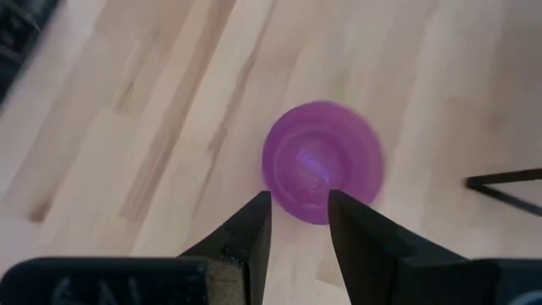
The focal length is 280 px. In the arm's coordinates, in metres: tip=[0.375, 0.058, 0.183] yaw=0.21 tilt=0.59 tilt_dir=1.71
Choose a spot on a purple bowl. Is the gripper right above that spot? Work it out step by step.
Purple bowl: at (323, 152)
Spot straight below the gripper: (272, 211)
Gap right in the image ≈ 0.055 m
Gap up in the image ≈ 0.065 m
Image right, in the arm's axes = (cos(yaw), sin(yaw)) = (cos(0.21), sin(0.21)) = (0.978, 0.208)
Image up, in the arm's axes = (-sin(yaw), cos(yaw)) = (-0.208, 0.978)
Move = gap right * image right + gap up * image up = 0.055 * (0.978, 0.208) + 0.065 * (-0.208, 0.978) = (0.040, 0.075) m
Goal = tip + move = (0.375, 0.058) + (0.040, 0.075) = (0.415, 0.133) m
Distance to move = sqrt(0.040^2 + 0.075^2) = 0.085 m
Lined up (within 0.02 m)? 0.085 >= 0.02, so no
